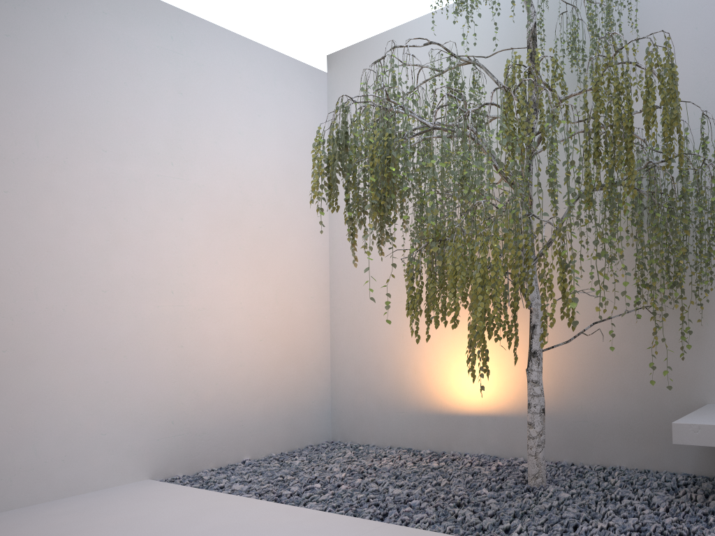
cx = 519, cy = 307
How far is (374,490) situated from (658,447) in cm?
169

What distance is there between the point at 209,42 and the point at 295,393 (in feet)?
8.91

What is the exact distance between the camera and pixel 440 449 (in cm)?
443

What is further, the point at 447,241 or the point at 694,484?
the point at 694,484

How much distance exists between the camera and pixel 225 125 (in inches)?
171

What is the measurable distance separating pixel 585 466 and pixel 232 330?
2756 mm

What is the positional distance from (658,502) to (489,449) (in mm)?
1551

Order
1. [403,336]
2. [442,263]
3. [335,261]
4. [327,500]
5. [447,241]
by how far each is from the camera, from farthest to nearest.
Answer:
[335,261] > [403,336] > [327,500] > [447,241] > [442,263]

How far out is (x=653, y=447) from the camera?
3.57 m

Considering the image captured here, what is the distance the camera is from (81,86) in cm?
356

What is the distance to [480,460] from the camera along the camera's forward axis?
4.05 metres

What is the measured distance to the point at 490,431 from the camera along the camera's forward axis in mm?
4195

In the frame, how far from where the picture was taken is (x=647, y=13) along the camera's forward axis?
364cm

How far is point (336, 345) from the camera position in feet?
16.5

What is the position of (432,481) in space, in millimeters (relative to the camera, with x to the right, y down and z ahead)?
(-518, 1035, 3502)

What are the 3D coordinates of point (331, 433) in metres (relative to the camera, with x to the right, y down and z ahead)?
(-1.63, 1.09, 5.06)

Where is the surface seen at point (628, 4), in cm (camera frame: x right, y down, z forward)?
(57, -173, 334)

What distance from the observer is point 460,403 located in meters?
4.34

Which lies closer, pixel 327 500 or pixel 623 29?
pixel 327 500

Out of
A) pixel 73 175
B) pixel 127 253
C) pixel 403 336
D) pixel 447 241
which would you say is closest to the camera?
pixel 447 241

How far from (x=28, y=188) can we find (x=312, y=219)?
195cm

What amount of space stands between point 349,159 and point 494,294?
1087 millimetres

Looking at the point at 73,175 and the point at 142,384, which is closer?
the point at 73,175
